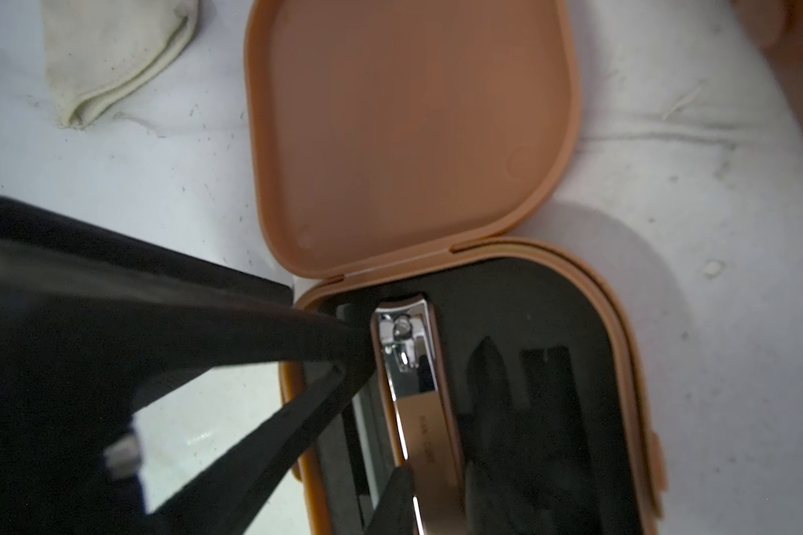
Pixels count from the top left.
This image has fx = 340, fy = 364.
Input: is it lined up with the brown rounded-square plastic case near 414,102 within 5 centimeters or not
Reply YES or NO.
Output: NO.
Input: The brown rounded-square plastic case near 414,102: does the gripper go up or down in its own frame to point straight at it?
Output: Up.
